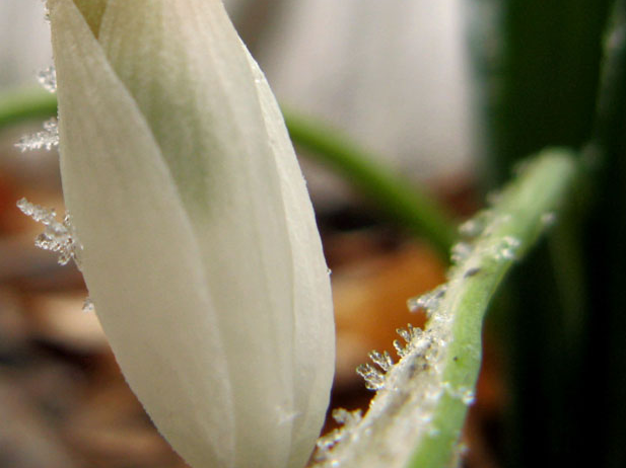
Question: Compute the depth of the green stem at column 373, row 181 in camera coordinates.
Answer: approx. 77 millimeters

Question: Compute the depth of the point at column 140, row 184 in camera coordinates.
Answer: approx. 43 millimeters

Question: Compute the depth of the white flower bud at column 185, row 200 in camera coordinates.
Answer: approx. 43 millimeters

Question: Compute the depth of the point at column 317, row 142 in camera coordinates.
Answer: approx. 73 millimeters

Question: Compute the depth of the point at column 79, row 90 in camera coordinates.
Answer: approx. 44 millimeters

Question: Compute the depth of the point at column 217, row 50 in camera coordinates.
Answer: approx. 44 millimeters

